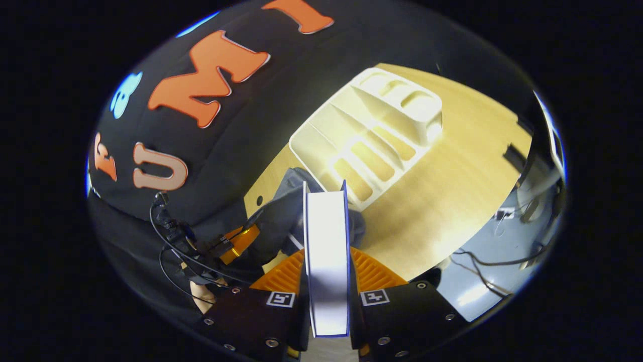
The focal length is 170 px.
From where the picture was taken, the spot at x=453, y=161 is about 31.2 centimeters away.
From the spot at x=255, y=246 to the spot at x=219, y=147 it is 49.6 centimeters.
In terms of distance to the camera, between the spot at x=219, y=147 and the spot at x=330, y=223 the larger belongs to the spot at x=219, y=147.
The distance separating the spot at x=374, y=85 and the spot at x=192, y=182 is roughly 84.2 centimeters.
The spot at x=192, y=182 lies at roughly 58.4 centimeters from the camera.
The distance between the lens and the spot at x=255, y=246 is 30.9 centimeters.
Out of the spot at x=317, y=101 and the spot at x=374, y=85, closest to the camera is the spot at x=374, y=85.
